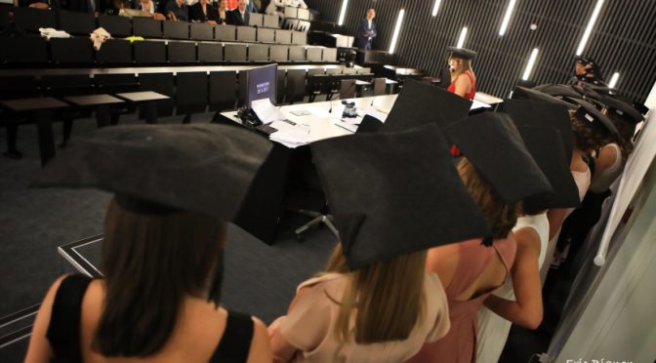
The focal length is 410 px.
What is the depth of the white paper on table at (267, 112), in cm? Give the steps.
Opposite edges: (250, 102), (284, 118)
True size: about 35.0 cm
Apparent size = sqrt((284 - 250)^2 + (118 - 102)^2) = 38 px
Depth = focal length * true size / apparent size = 410 * 35.0 / 38 = 377.6 cm
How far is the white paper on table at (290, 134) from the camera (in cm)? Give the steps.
Opposite edges: (271, 133), (310, 141)
True size: about 35.9 cm
Apparent size = sqrt((310 - 271)^2 + (141 - 133)^2) = 40 px
Depth = focal length * true size / apparent size = 410 * 35.9 / 40 = 368.0 cm
